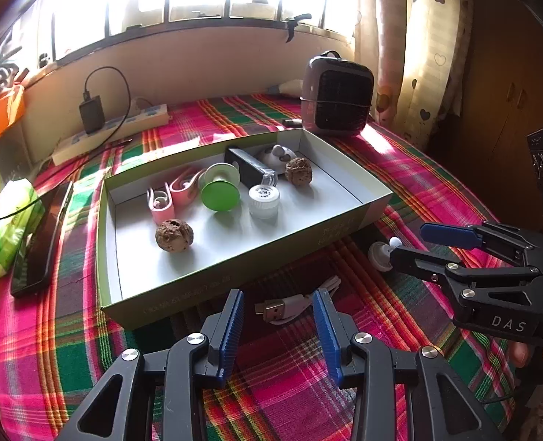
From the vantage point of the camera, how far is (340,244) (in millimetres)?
186

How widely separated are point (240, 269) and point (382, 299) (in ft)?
0.357

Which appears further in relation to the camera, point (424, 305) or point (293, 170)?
point (293, 170)

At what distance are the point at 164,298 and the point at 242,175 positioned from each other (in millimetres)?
145

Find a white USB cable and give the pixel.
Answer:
(297,303)

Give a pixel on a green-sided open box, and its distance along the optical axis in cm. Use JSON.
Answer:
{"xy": [238, 277], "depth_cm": 13.9}

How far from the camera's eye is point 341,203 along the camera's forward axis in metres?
0.222

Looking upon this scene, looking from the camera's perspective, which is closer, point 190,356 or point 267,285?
point 190,356

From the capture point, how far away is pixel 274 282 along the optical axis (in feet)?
0.512

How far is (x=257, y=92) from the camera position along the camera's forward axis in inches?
20.82

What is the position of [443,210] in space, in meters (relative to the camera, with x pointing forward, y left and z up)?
(0.241, -0.231, 0.018)

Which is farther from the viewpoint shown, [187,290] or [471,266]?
[471,266]

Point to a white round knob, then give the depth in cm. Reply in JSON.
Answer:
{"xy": [381, 254], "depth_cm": 16.1}

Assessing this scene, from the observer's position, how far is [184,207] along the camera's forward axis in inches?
7.92

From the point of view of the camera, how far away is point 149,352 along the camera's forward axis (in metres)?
0.111

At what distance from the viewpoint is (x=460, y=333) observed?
0.401 feet

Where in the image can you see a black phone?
[40, 238]

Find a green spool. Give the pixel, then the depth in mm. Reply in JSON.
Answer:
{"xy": [220, 195], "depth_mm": 187}

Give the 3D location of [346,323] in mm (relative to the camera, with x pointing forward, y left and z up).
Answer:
(84, -31, -43)

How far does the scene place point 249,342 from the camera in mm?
124

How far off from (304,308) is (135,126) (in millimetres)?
401

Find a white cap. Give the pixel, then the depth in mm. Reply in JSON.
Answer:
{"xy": [263, 201], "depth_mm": 186}

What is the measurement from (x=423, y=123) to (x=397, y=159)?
631 millimetres
